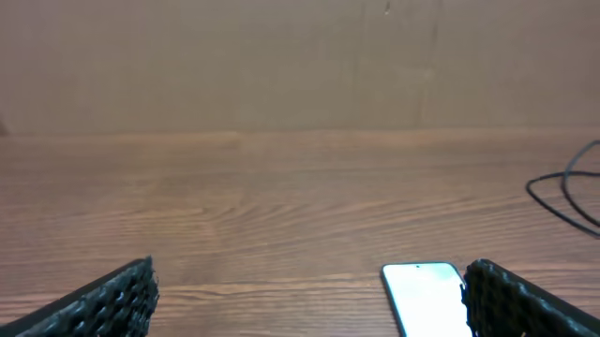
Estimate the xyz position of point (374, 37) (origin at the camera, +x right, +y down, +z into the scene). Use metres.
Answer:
(0.134, -0.239, 0.553)

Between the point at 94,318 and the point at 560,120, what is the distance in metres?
0.872

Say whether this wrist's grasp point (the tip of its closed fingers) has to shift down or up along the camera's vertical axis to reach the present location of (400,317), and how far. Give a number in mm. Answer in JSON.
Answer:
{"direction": "down", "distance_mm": 96}

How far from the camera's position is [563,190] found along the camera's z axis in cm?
44.5

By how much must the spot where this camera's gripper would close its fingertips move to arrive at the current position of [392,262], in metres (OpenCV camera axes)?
(0.098, 0.065, 0.227)

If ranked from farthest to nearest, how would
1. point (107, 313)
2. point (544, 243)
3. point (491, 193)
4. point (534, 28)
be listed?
1. point (534, 28)
2. point (491, 193)
3. point (544, 243)
4. point (107, 313)

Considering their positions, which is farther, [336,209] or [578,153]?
[578,153]

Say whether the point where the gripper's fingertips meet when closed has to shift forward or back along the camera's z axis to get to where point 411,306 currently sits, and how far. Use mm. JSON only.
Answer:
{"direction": "forward", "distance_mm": 177}

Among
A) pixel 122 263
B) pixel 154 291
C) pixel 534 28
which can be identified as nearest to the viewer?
pixel 154 291

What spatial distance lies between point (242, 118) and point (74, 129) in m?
0.325

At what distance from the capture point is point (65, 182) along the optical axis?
443 millimetres

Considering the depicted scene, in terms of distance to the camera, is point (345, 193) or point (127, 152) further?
point (127, 152)

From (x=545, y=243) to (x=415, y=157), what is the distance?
22.3 centimetres

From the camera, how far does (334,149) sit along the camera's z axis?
54.9 cm

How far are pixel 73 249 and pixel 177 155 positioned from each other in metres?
0.222

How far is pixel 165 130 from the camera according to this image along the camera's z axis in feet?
1.973

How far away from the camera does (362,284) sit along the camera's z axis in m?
0.297

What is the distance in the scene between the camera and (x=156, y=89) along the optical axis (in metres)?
0.564

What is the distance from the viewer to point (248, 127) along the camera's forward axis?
2.016ft

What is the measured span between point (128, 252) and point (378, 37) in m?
0.517

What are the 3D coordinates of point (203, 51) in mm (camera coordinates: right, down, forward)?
(-173, -210, 540)

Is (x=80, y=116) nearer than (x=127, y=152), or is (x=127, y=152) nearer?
(x=127, y=152)

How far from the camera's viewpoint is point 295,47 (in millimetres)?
550

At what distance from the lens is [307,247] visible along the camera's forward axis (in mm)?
339

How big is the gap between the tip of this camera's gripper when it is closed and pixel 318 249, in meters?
0.249

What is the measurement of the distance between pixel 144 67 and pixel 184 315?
455 mm

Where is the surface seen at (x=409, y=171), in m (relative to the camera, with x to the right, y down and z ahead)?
(0.172, 0.004, 0.484)
